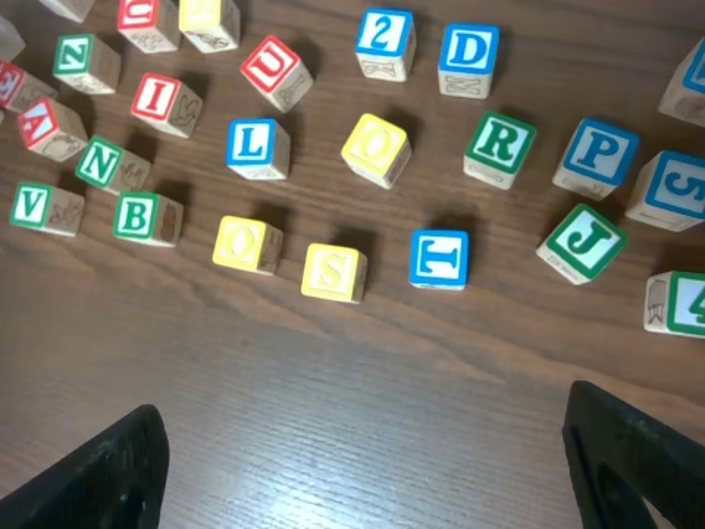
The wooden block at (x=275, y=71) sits 25.8 cm from the gripper's fingertips.
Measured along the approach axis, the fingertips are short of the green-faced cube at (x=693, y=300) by 13.1 cm.
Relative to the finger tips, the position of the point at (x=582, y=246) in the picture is higher.
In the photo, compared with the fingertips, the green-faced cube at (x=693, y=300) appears higher.
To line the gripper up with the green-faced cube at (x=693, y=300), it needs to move 16.6 cm right.
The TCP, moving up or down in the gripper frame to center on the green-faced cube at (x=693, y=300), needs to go 4.1 cm down.
